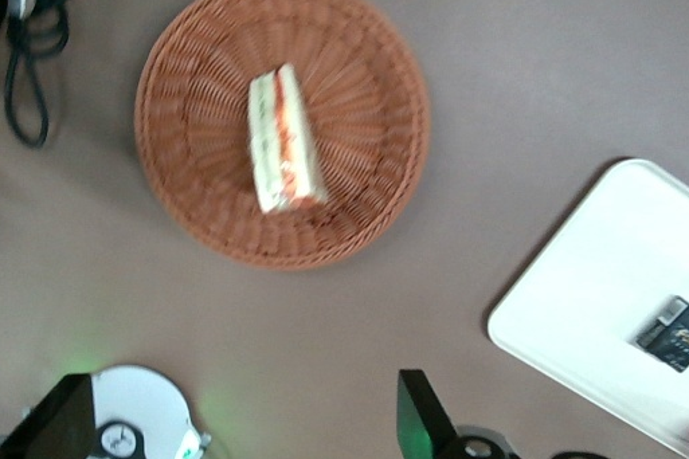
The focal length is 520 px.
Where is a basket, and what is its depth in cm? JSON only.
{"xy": [254, 24], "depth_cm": 53.4}
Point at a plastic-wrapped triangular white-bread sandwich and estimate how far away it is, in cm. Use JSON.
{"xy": [288, 177], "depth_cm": 47.1}
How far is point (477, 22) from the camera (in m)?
0.531
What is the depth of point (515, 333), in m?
0.628
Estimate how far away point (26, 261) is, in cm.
64.0
